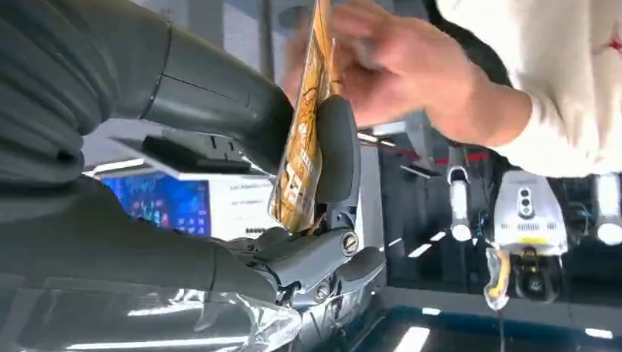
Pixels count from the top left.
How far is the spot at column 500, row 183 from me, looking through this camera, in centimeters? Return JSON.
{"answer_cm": 152.9}
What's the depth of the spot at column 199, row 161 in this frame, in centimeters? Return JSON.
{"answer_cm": 109.7}
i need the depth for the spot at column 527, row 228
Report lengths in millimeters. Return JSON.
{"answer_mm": 1475}
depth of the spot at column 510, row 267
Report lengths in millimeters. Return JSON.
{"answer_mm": 1576}
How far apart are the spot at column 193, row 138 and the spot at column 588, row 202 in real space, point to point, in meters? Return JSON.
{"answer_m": 1.665}
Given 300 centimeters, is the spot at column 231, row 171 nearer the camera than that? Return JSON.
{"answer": true}
